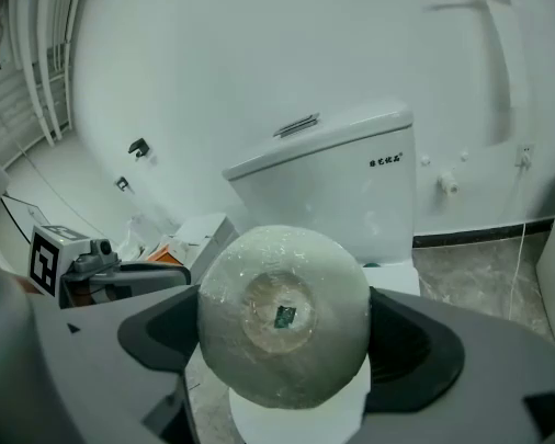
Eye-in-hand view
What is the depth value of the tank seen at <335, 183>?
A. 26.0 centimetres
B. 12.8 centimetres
A
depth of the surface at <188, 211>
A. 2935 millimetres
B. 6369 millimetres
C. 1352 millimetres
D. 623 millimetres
C
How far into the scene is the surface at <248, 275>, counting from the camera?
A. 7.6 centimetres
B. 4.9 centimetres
A
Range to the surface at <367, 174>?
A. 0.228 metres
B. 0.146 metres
A
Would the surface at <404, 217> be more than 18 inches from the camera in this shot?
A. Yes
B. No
B
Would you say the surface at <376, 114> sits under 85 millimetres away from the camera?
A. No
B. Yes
A
